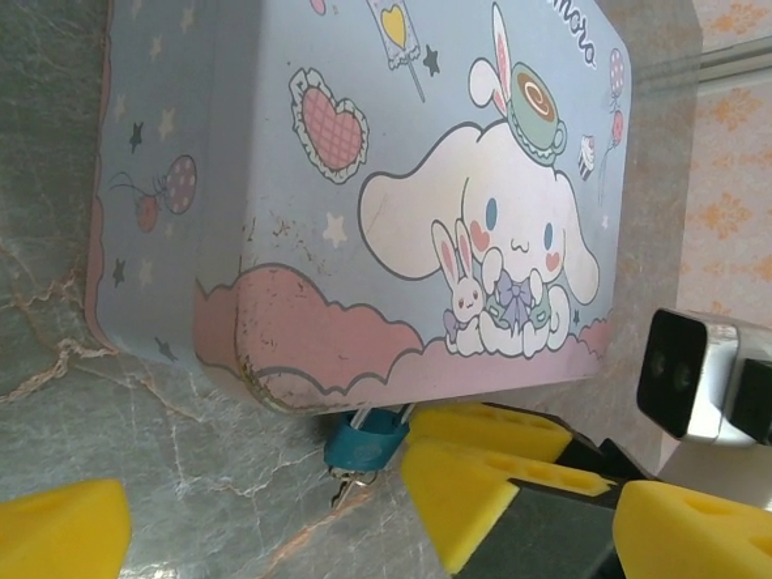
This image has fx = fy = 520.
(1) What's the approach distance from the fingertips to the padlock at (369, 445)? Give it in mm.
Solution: Approx. 68 mm.
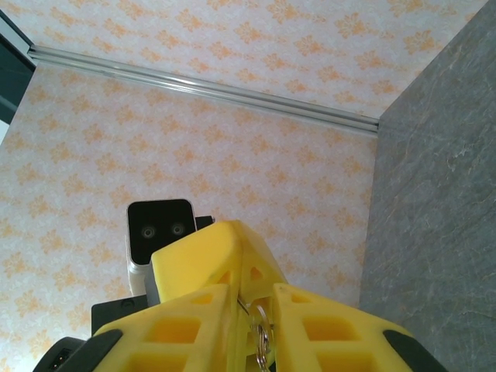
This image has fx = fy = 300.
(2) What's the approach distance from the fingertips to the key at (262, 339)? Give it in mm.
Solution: Approx. 6 mm.
